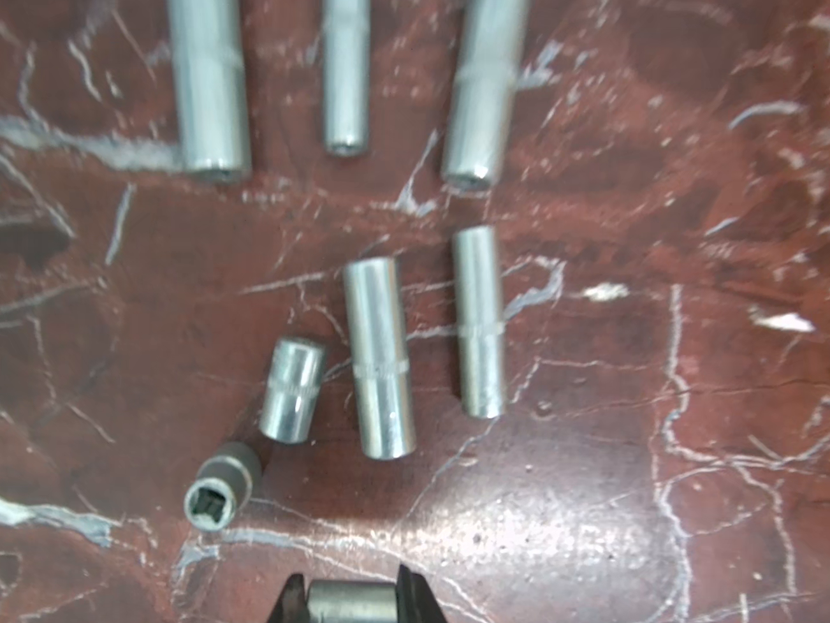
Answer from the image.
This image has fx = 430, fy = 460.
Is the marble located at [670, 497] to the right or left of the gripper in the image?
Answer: right
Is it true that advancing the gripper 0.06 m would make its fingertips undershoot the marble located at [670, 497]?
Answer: Nope.
